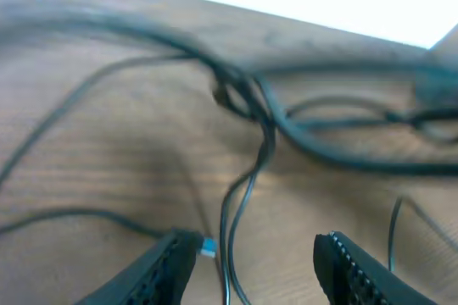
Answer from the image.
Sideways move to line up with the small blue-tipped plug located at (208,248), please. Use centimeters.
The left-right offset of the small blue-tipped plug located at (208,248) with respect to the end effector is 4.1cm left.

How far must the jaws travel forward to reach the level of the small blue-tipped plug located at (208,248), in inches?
Along where the gripper points, the separation between its tips and the small blue-tipped plug located at (208,248) is 4.3in.

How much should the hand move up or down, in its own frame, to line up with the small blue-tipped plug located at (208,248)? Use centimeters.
For the arm to point straight at the small blue-tipped plug located at (208,248), its up/down shift in the tool frame is 11.1cm down.

